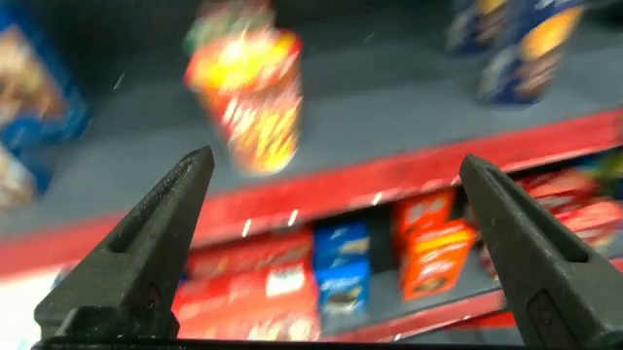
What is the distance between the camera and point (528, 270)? 84 millimeters.
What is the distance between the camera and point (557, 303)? 73 millimeters.
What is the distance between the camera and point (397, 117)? 372 millimeters.
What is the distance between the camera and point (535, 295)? 81 millimeters.
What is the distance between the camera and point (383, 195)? 307 millimeters.
